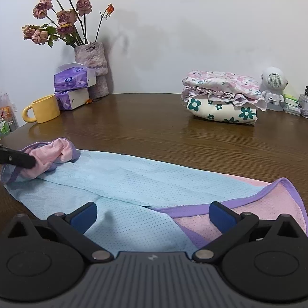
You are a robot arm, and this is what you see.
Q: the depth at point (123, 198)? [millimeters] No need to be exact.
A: 185 mm.
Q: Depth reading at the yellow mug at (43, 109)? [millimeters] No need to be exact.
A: 437 mm.
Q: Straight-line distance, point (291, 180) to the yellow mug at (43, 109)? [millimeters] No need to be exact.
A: 600 mm.
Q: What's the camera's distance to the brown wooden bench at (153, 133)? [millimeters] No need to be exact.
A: 331 mm.
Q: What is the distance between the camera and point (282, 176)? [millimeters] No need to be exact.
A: 204 mm.
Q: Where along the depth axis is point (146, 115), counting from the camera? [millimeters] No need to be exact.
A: 408 mm.
